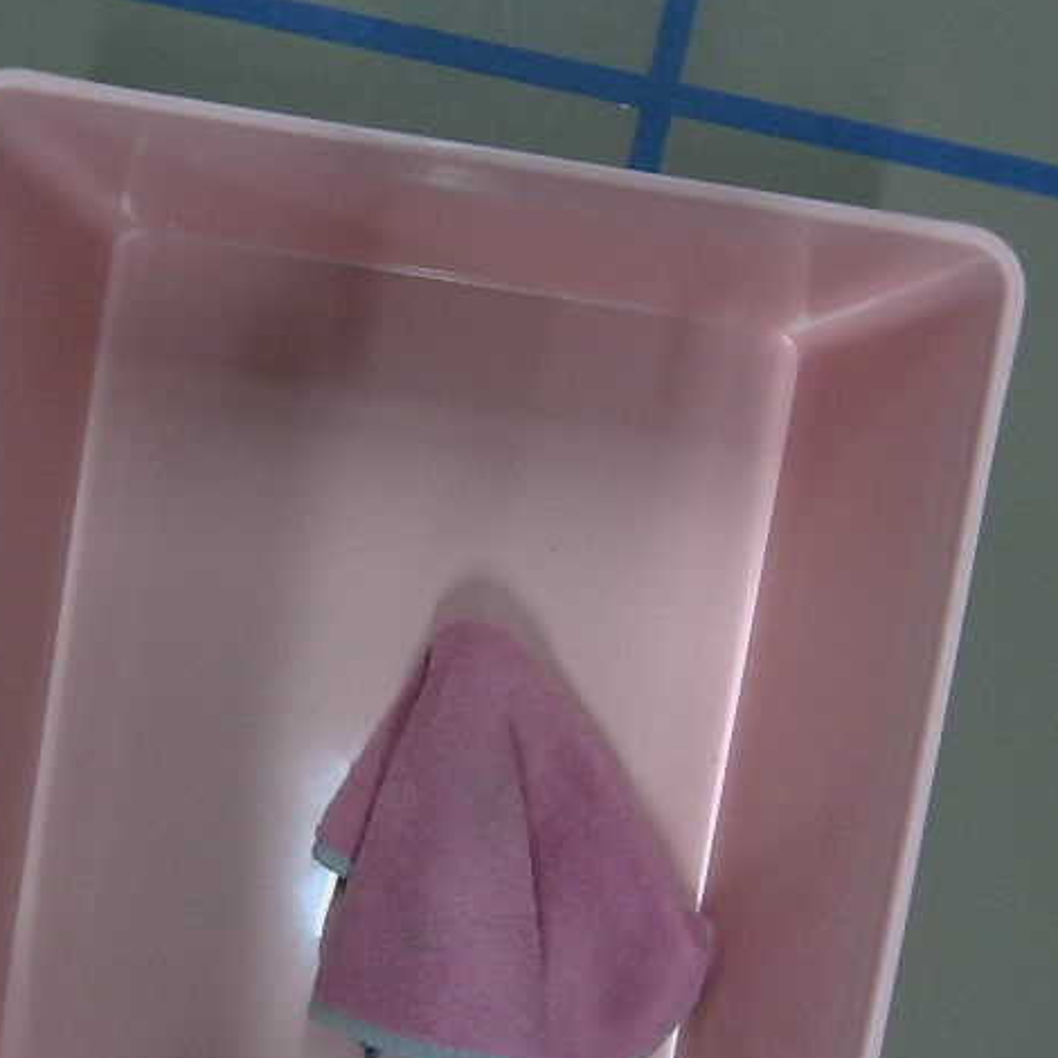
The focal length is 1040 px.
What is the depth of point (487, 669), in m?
0.310
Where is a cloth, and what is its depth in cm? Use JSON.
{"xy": [514, 933], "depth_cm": 29.0}
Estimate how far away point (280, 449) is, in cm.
33.3
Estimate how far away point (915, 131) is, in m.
0.331
